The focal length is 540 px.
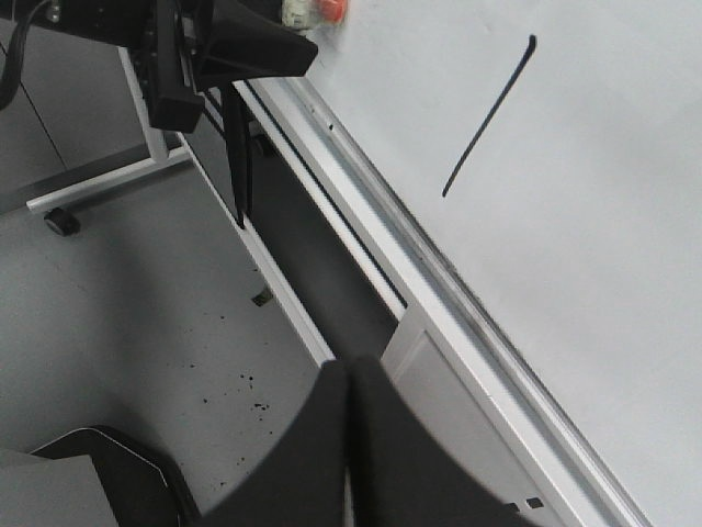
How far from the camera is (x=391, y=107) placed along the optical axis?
0.294 metres

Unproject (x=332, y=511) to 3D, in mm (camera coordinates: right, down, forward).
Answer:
(-3, 30, 62)

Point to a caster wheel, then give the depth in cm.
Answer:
(59, 220), 121.4 cm

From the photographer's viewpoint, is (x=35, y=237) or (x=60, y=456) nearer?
(x=60, y=456)

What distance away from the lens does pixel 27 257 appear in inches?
46.56

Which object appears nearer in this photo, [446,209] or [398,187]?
[446,209]

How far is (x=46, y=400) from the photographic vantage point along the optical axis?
1023mm

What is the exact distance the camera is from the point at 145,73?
0.827 feet

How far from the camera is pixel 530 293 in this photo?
0.841 feet

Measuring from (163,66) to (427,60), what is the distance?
11.8cm

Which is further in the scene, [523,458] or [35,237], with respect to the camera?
[35,237]

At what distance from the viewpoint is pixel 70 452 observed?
84.2 cm

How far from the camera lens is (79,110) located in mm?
1060

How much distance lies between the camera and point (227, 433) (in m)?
1.044

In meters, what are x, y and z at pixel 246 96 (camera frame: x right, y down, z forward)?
(-0.102, -0.147, 0.507)

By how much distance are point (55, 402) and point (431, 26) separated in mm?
1058

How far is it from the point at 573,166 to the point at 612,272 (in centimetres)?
4.4

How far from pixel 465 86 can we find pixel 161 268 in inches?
42.97
